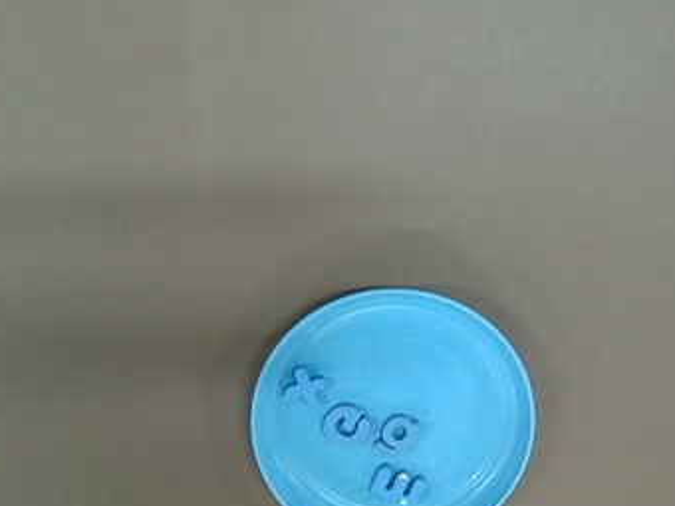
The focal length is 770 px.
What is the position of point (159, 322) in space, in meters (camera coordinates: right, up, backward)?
(-0.122, -0.049, -0.548)

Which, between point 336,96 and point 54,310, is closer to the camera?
point 336,96

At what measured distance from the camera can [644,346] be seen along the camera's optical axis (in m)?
0.531

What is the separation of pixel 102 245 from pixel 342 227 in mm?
163

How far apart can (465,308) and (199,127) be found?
21.2 cm

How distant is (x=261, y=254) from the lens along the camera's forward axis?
53.6 cm

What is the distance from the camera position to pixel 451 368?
1.764 feet

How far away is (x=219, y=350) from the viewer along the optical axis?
0.549 m

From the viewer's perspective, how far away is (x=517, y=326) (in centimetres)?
53.4

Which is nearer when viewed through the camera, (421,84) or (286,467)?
(421,84)

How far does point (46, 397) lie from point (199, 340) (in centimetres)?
11.8

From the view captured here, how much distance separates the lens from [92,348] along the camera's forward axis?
21.82 inches

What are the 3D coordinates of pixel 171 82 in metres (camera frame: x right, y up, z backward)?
(-0.105, 0.110, -0.518)

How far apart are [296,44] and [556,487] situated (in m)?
0.365

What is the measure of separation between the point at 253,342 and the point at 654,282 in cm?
28.6

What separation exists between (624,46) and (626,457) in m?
0.295

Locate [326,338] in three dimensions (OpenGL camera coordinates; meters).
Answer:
(-0.007, -0.060, -0.535)

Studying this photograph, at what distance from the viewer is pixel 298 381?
0.540 meters

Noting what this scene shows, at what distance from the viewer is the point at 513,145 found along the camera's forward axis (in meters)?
0.512

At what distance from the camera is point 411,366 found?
1.770 feet

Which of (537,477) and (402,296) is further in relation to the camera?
(537,477)
